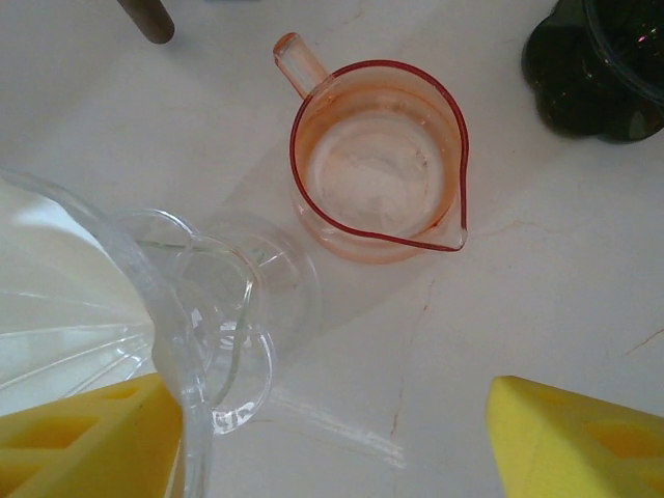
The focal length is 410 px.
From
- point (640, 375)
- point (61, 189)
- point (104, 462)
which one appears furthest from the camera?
point (61, 189)

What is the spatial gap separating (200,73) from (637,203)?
11.15 inches

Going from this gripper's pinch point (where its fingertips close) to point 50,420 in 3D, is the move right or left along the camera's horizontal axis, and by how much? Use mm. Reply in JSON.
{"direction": "left", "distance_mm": 50}

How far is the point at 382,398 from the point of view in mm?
257

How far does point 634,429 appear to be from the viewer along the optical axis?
0.069m

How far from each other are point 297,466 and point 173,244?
0.544 feet

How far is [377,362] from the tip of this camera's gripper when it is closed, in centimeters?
17.0

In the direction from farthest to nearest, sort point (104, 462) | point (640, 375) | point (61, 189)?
point (61, 189) > point (640, 375) > point (104, 462)

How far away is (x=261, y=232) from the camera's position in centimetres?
26.3

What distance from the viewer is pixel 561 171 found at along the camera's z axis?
0.804 feet

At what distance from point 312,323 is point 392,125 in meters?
0.134

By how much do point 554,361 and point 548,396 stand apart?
0.196 metres

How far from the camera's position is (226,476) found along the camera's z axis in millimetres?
267

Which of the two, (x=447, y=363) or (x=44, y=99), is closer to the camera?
(x=447, y=363)

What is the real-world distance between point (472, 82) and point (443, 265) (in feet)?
0.373

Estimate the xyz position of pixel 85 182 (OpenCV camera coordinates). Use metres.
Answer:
(-0.165, -0.045, 0.274)

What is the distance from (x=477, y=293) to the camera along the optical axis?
25.1cm

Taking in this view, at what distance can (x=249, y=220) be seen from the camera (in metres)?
0.263

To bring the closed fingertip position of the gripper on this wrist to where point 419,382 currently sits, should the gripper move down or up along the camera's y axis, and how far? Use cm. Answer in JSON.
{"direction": "down", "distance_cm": 5.0}

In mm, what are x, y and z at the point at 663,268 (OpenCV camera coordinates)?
(198, 11, 240)

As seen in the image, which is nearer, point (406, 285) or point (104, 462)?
point (104, 462)

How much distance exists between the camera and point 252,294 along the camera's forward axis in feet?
0.866

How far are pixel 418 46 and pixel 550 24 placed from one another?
0.246ft

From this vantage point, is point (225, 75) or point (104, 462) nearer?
point (104, 462)

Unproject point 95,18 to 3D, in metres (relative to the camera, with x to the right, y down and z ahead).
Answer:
(-0.157, -0.155, 0.271)

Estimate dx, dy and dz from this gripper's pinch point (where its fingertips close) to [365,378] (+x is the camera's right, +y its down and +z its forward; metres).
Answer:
(0.021, 0.048, 0.164)

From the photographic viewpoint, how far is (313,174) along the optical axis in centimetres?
25.9
